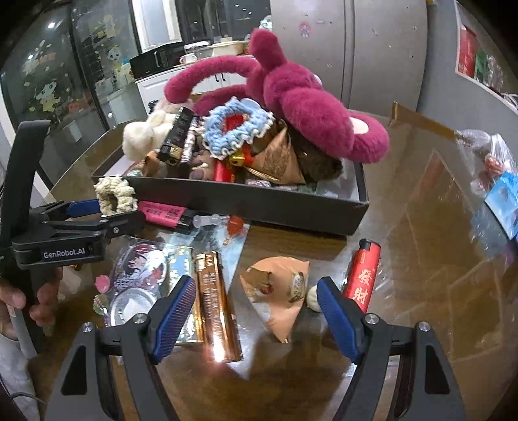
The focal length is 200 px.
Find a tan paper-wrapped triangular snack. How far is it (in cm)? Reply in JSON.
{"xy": [278, 291], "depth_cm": 10.1}
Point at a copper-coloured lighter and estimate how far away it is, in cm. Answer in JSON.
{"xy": [215, 304], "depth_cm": 12.1}
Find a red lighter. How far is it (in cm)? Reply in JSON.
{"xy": [363, 275], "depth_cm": 12.3}
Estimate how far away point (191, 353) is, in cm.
11.2
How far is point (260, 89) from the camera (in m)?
0.180
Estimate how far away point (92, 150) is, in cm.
37.5
